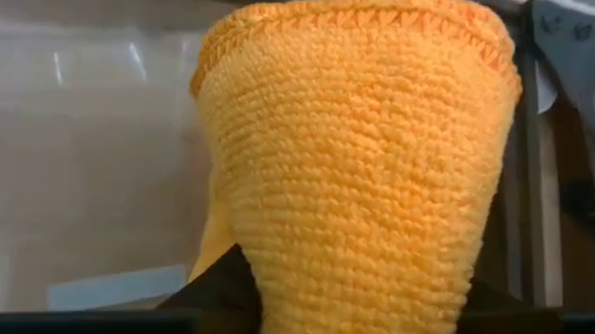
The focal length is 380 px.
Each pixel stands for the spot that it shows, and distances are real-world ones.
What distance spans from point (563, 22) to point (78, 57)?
19.4 cm

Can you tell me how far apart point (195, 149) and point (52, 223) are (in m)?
0.05

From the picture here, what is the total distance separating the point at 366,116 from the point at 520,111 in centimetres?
12.2

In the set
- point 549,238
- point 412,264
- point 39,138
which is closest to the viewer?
point 412,264

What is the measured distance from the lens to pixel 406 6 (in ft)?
0.24

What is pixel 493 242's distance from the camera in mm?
147

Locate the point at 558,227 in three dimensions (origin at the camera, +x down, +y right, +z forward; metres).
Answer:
(0.025, 0.110, 0.159)

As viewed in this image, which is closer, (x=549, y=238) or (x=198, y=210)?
(x=198, y=210)

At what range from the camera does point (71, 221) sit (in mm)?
117

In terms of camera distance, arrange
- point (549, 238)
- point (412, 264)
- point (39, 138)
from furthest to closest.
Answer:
1. point (549, 238)
2. point (39, 138)
3. point (412, 264)

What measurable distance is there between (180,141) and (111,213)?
0.03 meters

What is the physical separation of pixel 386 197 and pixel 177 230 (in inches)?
3.31

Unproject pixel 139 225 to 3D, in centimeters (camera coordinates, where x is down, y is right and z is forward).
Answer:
(1.9, -5.2, 12.2)

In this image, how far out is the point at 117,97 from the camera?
0.12 meters

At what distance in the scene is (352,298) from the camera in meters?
0.06

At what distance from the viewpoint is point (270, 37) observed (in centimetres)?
7.7

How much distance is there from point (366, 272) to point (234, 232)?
31mm

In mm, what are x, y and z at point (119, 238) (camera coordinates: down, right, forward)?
(23, -57, 120)

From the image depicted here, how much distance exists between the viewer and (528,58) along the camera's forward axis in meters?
0.16

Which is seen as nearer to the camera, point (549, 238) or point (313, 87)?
point (313, 87)

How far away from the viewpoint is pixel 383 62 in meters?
0.07

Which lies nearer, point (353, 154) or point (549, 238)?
point (353, 154)

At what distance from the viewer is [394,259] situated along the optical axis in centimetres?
6.2
